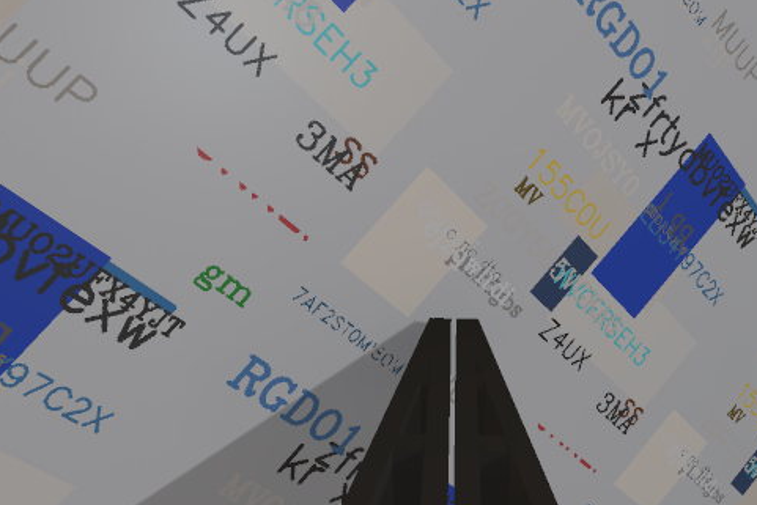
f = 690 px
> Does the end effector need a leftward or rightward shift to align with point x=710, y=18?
Right.
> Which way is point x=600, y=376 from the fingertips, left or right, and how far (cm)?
Right: 3.5 centimeters.
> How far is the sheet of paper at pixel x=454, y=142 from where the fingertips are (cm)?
Roughly 4.3 centimeters.
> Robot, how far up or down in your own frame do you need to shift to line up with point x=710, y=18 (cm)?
Up: 6.3 centimeters.
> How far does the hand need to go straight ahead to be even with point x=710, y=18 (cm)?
Roughly 3.6 centimeters.
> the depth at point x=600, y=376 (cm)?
Roughly 16.3 centimeters.
